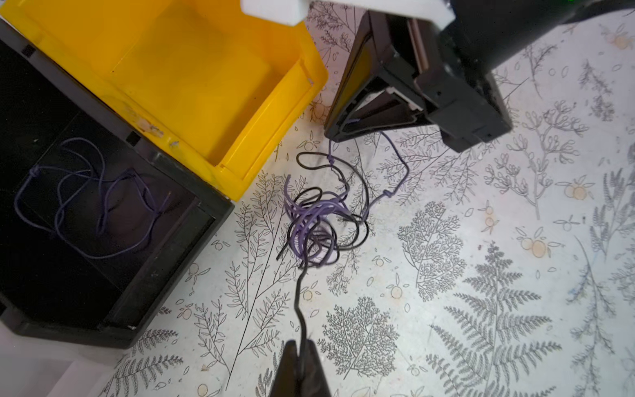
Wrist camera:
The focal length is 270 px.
Q1. Which one is more in the foreground, the spot at pixel (130,112) or the spot at pixel (462,379)?
A1. the spot at pixel (130,112)

Q2. What is the depth value of the spot at pixel (210,288)?
A2. roughly 0.218 metres

Q3. So how far away from us is the spot at pixel (382,125) in this picture?
A3. roughly 0.175 metres

